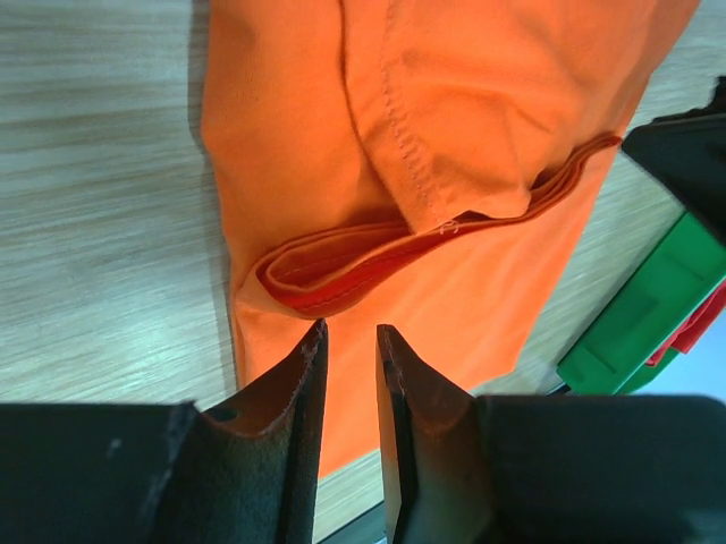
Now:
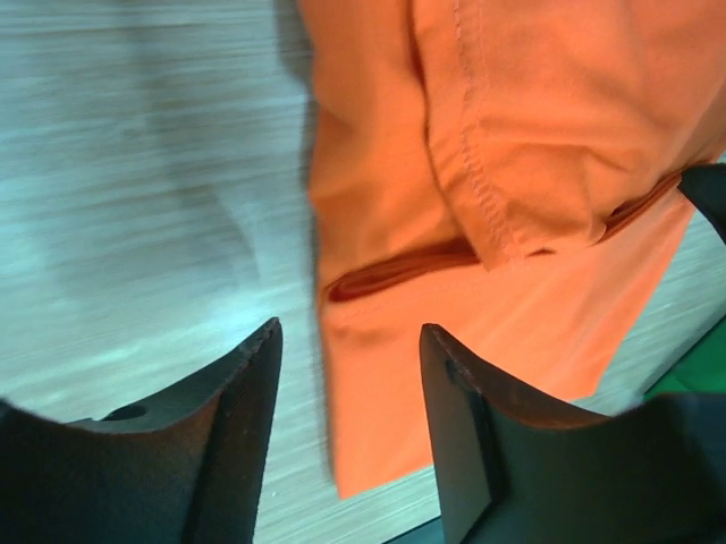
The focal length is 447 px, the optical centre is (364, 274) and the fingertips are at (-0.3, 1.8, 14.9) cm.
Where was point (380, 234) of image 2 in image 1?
[294, 189]
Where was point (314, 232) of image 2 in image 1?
[215, 187]
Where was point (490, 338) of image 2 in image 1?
[416, 316]
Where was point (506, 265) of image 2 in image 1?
[434, 226]
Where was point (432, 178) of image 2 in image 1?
[351, 123]
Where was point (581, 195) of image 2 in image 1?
[508, 151]
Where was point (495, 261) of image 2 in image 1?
[422, 221]
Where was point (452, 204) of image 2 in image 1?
[373, 155]
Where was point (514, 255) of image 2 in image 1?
[442, 215]
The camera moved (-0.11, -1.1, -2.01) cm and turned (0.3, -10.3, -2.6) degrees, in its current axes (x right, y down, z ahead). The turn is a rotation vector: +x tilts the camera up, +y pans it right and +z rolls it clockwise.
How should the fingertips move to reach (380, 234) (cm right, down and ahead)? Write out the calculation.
In image 1: (294, 189)
Lens distortion: small
With the camera's turn undone = (294, 189) rotated by (-0.3, 10.3, 2.6) degrees = (379, 191)
Shift in y = 191 - 234 = -43 px
Pixels from centre = 191 - 274 = -83 px
Depth = (focal length · move down - pixels from centre · move ahead) / shift = (447 · (-1.1) - (-83) · (-2.01)) / (-43) = (-491.7 - 166.83) / (-43) = -658.53 / (-43) = 15.3 cm
Right of the camera = (x - centre x) · depth / focal length = (380 - 364) · 15.3 / 447 = 0.5 cm
Down from the camera = (y - centre y) · depth / focal length = (234 - 274) · 15.3 / 447 = -1.4 cm
From the fingertips = (right, down, depth) - fingertips = (0.5, -1.4, 15.3) - (-0.3, 1.8, 14.9) = (0.8, -3.2, 0.4) cm
If I closed now, would that point be between the fingertips? no
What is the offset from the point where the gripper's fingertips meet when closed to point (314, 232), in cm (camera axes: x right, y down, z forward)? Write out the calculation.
In image 1: (215, 187)
Lens distortion: small
With the camera's turn undone = (215, 187) rotated by (-0.3, 10.3, 2.6) degrees = (304, 188)
Shift in y = 188 - 232 = -44 px
Pixels from centre = 188 - 274 = -86 px
Depth = (focal length · move down - pixels from centre · move ahead) / shift = (447 · (-1.1) - (-86) · (-2.01)) / (-44) = (-491.7 - 172.86) / (-44) = -664.56 / (-44) = 15.1 cm
Right of the camera = (x - centre x) · depth / focal length = (314 - 364) · 15.1 / 447 = -1.7 cm
Down from the camera = (y - centre y) · depth / focal length = (232 - 274) · 15.1 / 447 = -1.4 cm
From the fingertips = (right, down, depth) - fingertips = (-1.7, -1.4, 15.1) - (-0.3, 1.8, 14.9) = (-1.4, -3.2, 0.2) cm
If I closed now, would that point be between the fingertips? no
